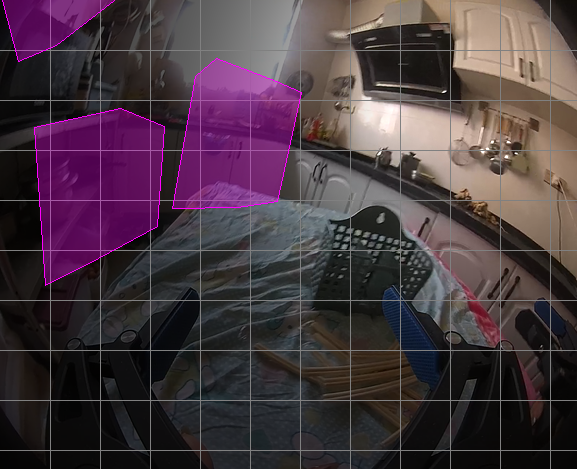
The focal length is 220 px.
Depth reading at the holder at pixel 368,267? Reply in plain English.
0.295 metres.
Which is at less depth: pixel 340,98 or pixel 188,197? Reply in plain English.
That's pixel 188,197.
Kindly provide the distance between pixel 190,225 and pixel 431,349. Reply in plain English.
0.472 metres
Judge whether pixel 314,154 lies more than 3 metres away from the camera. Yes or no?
No.
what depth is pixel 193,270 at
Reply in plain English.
Estimated at 0.339 metres.
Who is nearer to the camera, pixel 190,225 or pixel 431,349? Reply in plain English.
The nearer one is pixel 431,349.
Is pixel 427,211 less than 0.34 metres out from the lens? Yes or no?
No.
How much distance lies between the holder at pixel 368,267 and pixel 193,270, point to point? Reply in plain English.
Straight line: 0.267 metres.
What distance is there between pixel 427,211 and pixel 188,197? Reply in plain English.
Close to 1.439 metres.
